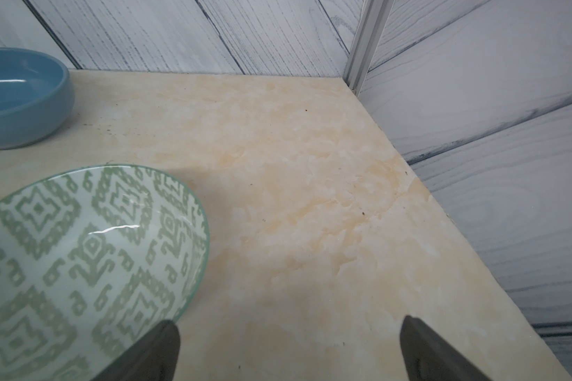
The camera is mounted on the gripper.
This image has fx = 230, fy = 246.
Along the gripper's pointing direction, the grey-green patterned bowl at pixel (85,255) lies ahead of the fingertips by 5 centimeters.
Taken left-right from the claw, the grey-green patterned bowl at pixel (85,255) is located 13 centimeters left.
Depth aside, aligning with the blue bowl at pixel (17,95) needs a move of 28 centimeters left and 6 centimeters up.
